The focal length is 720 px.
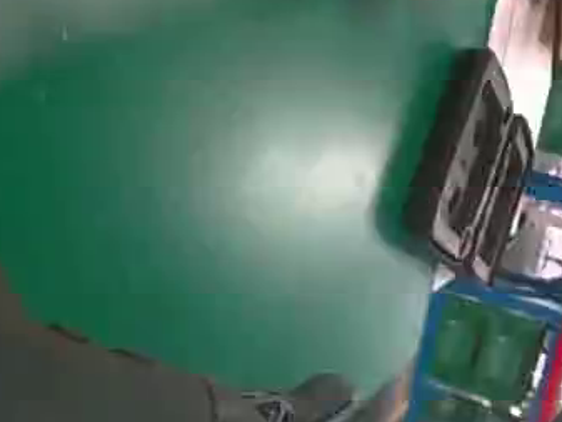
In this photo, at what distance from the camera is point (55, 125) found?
0.396 meters

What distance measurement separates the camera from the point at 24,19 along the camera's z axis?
363 millimetres

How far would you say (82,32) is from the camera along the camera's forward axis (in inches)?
15.43

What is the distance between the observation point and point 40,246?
0.410 meters

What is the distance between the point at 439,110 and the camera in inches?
34.37

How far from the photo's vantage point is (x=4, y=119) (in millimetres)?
368
